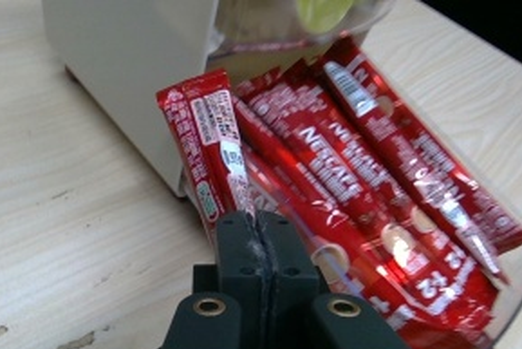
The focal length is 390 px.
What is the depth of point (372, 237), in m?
0.163
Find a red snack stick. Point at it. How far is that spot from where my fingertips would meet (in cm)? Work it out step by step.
Where the fingertips would meet: at (250, 243), depth ≈ 11.4 cm
Red snack stick: at (412, 170), depth ≈ 19.6 cm
Forward = object depth - fingertip depth = 19.6 - 11.4 = 8.2 cm
Right of the fingertips ≈ 8.9 cm
Down from the fingertips ≈ -3.1 cm
Distance = sqrt(forward^2 + right^2 + down^2) = sqrt(8.2^2 + 8.9^2 + (-3.1)^2) = 12.5 cm
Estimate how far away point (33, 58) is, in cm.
28.5
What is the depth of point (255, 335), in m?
0.081
